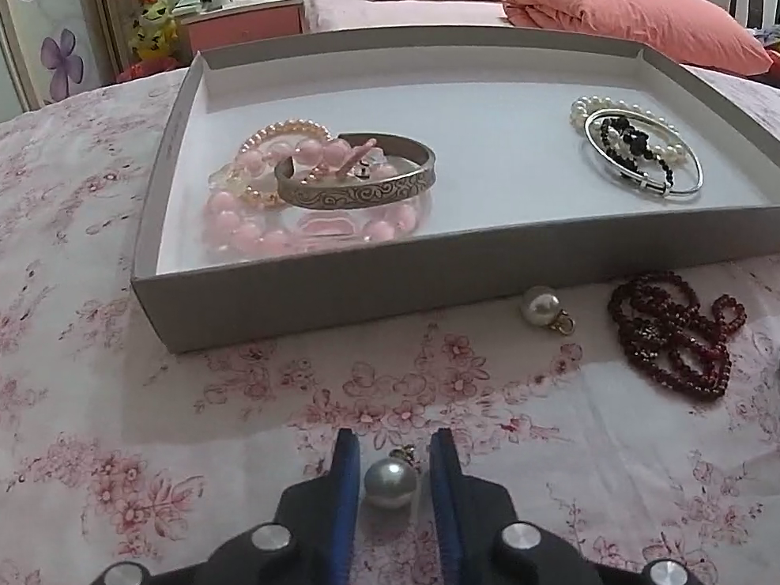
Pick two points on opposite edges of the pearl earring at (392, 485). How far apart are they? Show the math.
Real size ≈ 1.4 cm
Edges: (387, 454), (396, 509)
Apparent size = √((396 - 387)² + (509 - 454)²) = 56 px
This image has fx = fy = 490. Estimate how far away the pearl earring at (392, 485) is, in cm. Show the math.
Depth = focal length × real size / apparent size = 490 × 1.4 / 56 = 12.2 cm
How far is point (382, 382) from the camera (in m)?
0.142
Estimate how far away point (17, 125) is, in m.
0.283
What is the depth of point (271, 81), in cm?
26.2
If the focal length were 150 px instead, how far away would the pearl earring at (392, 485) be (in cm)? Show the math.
Depth = focal length × real size / apparent size = 150 × 1.4 / 56 = 3.8 cm
